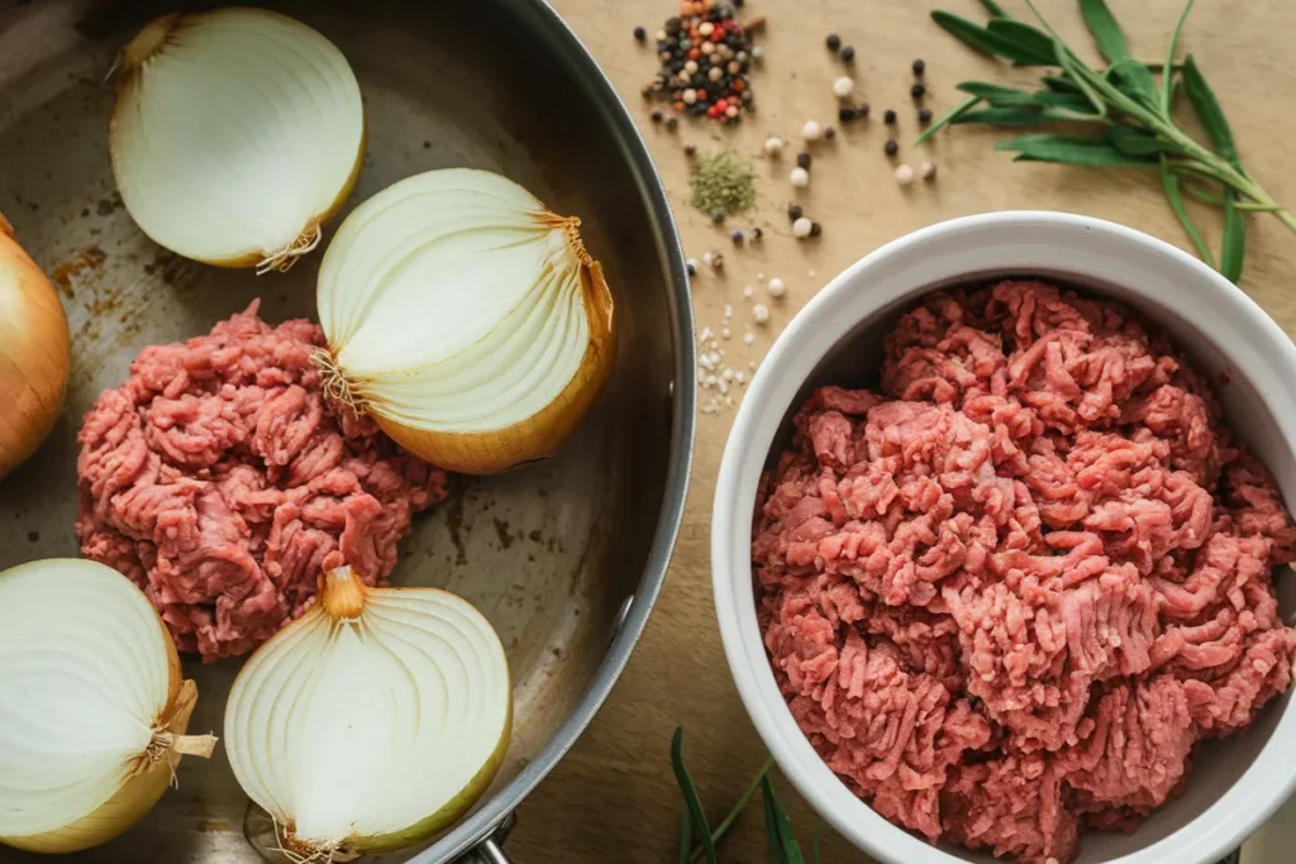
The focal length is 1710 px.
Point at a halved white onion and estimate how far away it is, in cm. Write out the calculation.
Location: (466, 319)
Opposite edges: (365, 203), (567, 435)
Apparent size = sqrt((567 - 365)^2 + (435 - 203)^2) = 308 px
Real size ≈ 8.5 cm
Distance from the camera = focal length * real size / apparent size = 1710 * 8.5 / 308 = 47.2 cm
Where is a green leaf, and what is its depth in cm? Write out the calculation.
Location: (1072, 152)
Opposite edges: (996, 144), (1154, 161)
Apparent size = sqrt((1154 - 996)^2 + (161 - 144)^2) = 159 px
Real size ≈ 4.6 cm
Distance from the camera = focal length * real size / apparent size = 1710 * 4.6 / 159 = 49.5 cm
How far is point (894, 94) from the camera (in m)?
0.509
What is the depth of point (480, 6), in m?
0.500
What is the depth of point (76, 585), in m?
0.468
